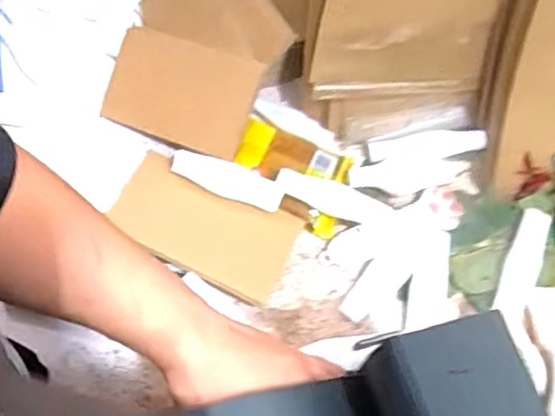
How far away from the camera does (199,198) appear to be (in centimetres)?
51.1

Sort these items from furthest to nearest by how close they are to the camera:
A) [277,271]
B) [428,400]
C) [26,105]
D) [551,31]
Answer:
1. [26,105]
2. [277,271]
3. [551,31]
4. [428,400]

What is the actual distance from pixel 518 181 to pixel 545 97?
0.246ft

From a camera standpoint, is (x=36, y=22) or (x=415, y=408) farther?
(x=36, y=22)

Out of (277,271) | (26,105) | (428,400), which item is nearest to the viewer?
(428,400)

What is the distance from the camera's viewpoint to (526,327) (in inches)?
18.93

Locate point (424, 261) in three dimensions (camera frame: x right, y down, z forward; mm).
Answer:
(112, 41, 509)

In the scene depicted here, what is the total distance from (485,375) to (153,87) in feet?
1.178

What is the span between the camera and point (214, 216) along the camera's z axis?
0.507m

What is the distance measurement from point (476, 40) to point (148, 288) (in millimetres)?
305

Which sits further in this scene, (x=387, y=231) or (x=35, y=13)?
(x=35, y=13)

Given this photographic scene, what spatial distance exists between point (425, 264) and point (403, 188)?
0.066m

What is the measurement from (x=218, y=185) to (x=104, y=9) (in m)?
0.224

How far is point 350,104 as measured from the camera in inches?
20.24

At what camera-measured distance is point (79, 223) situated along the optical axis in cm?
33.3

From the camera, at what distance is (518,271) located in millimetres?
510

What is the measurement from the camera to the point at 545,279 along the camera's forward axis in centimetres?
51.6

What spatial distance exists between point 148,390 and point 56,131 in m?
0.308

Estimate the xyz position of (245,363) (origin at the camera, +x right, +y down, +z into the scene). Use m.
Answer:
(-0.019, 0.086, 0.357)

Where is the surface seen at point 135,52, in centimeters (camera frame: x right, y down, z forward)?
(-12.6, -13.8, 55.2)

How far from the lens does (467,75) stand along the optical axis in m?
0.506

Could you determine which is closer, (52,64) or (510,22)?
(510,22)

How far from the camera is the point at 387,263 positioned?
19.93 inches
